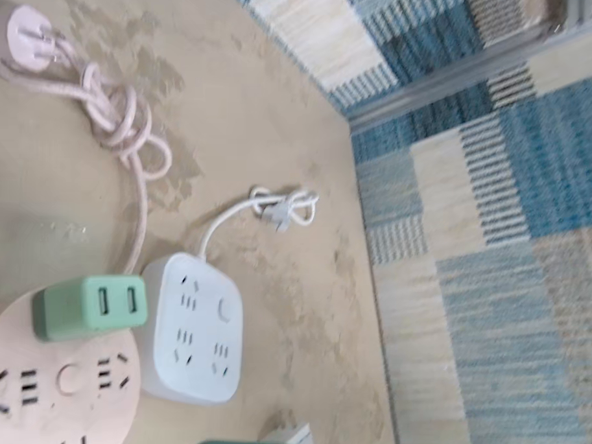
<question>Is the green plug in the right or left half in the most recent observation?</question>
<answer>Left.</answer>
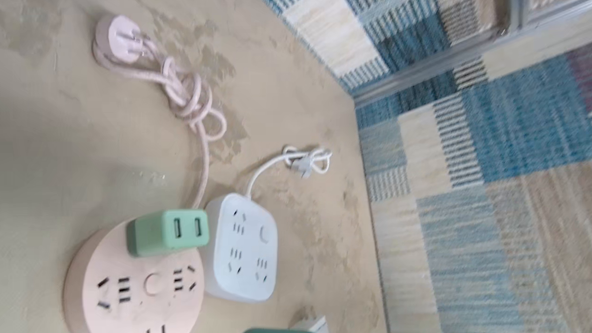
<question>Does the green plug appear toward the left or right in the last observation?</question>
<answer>Left.</answer>
